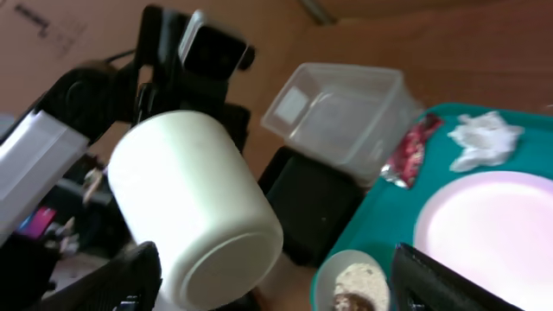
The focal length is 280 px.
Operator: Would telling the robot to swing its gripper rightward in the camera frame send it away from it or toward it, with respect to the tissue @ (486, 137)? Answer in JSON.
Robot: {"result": "toward it"}
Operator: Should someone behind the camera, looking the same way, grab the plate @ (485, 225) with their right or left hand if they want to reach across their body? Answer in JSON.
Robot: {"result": "left"}
